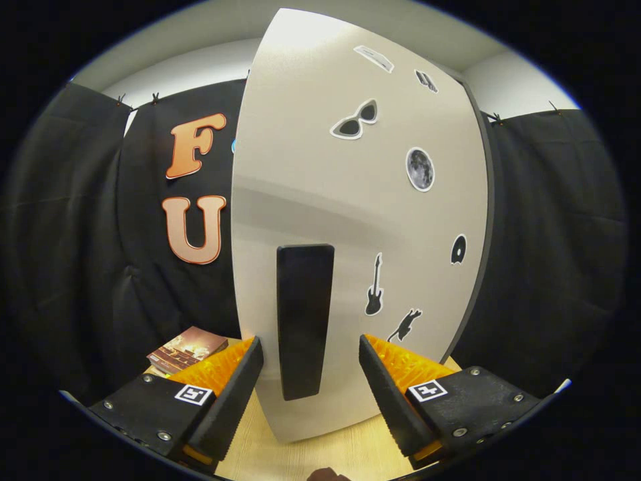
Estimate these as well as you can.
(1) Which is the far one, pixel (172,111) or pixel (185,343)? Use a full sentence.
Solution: Depth comparison of pixel (172,111) and pixel (185,343): the farther is pixel (172,111).
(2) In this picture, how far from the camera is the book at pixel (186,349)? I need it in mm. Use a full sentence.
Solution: From the lens, the book at pixel (186,349) is about 485 mm away.
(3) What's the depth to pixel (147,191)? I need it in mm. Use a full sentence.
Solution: The camera is separated from pixel (147,191) by 646 mm.
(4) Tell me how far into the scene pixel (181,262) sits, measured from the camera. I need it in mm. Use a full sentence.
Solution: The camera sees pixel (181,262) at a depth of 712 mm.
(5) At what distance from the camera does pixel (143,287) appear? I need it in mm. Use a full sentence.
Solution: Pixel (143,287) appears at a camera distance of 681 mm.
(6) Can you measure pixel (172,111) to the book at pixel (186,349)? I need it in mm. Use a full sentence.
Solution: The estimated distance from the book at pixel (186,349) to pixel (172,111) is 1024 mm.
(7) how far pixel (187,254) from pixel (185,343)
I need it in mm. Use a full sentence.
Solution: Between pixel (187,254) and pixel (185,343), the distance is 371 mm.
